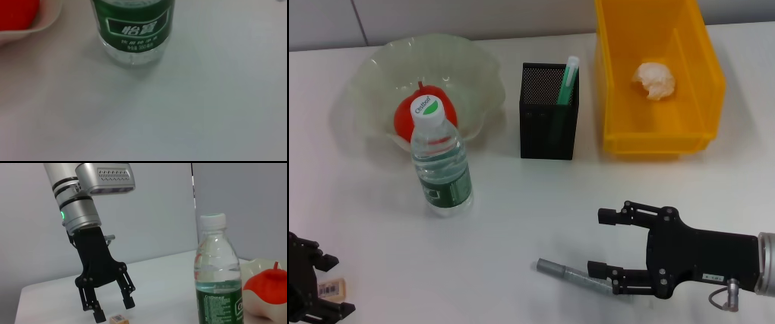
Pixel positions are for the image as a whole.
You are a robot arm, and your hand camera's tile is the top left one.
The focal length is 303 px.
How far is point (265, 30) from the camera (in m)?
0.270
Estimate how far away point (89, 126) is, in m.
0.234
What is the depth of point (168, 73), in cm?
25.2
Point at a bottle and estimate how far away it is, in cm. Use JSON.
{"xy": [133, 19], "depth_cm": 18.9}
